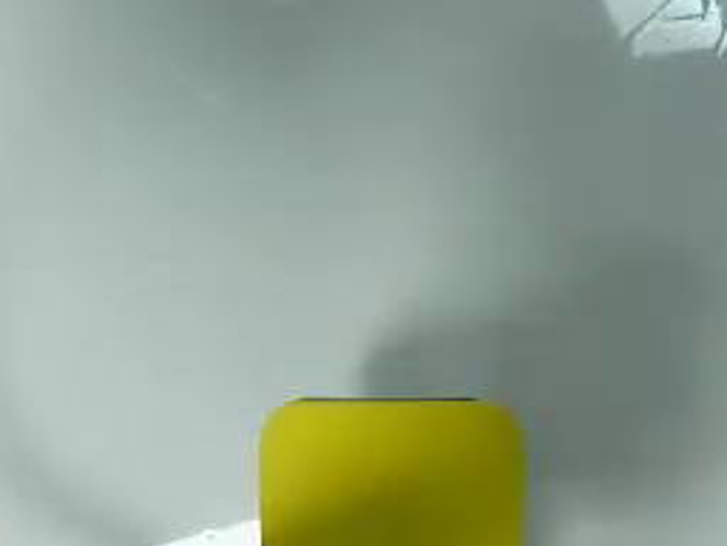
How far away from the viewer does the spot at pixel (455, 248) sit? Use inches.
7.0 in
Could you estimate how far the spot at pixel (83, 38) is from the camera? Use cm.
21.0 cm
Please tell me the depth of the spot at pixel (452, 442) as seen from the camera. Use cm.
9.7 cm
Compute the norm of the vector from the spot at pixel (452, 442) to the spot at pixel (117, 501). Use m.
0.126 m
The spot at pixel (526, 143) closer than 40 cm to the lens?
yes
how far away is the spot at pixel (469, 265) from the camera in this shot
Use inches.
7.0 in
